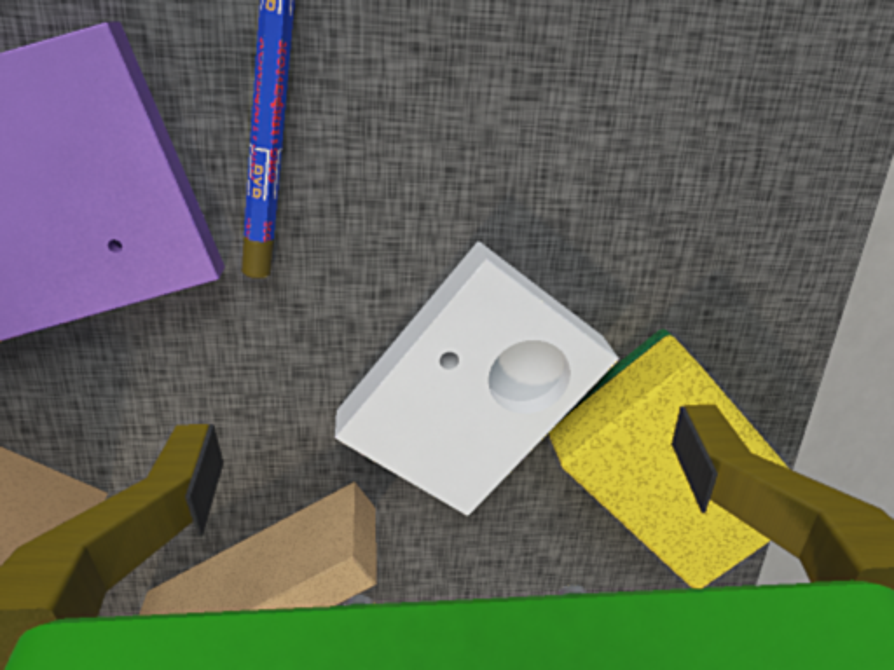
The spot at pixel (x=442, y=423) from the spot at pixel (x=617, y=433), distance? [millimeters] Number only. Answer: 70
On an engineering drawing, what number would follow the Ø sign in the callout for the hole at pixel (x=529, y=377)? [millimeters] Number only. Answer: 33
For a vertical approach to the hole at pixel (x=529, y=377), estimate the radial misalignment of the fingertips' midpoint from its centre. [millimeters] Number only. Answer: 63
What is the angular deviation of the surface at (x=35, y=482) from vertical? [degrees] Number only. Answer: 0
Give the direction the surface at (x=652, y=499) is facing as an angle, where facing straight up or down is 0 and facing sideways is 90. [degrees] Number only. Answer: 0
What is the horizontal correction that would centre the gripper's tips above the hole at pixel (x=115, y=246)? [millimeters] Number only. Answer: 107
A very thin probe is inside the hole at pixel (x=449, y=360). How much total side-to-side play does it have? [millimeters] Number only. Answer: 8
